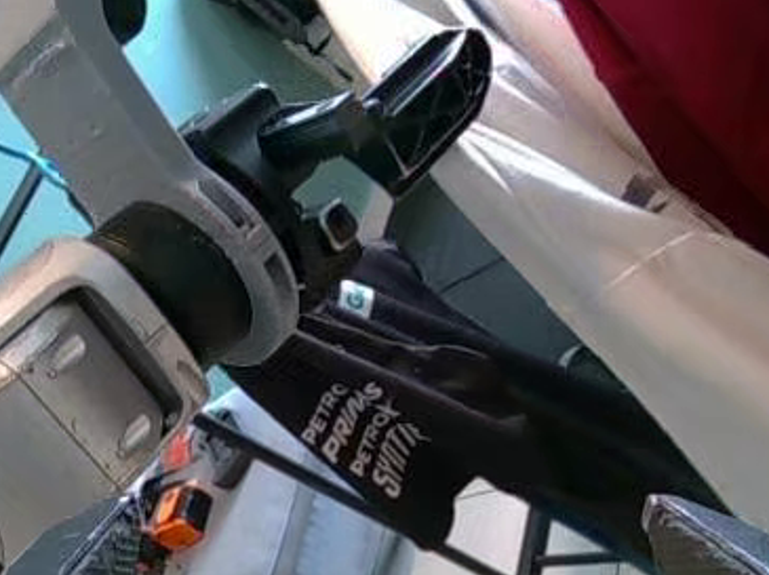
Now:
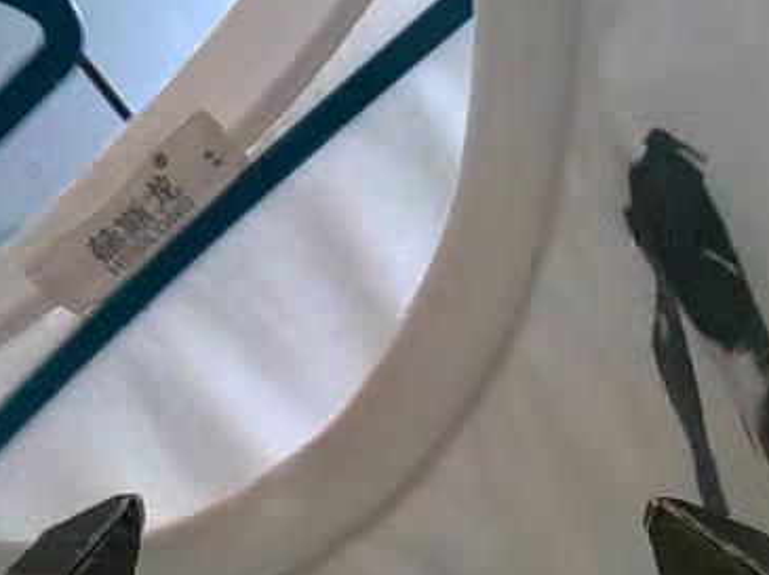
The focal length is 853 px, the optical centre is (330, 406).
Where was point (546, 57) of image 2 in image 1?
out of view
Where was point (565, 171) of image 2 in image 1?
out of view
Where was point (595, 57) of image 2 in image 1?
out of view
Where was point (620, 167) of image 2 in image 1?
out of view
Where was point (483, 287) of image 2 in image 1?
out of view
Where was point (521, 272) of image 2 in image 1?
out of view
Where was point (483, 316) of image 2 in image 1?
out of view
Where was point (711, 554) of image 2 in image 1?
on the gripper
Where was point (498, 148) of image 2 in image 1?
out of view
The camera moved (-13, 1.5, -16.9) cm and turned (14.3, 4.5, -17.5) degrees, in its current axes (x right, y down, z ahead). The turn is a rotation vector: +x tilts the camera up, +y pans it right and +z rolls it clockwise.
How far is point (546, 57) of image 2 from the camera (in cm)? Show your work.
Match in image 1: out of view, so can't triangulate
Estimated depth ≈ 20.2 cm
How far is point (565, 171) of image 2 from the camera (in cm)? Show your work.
Match in image 1: out of view, so can't triangulate
Estimated depth ≈ 20.9 cm
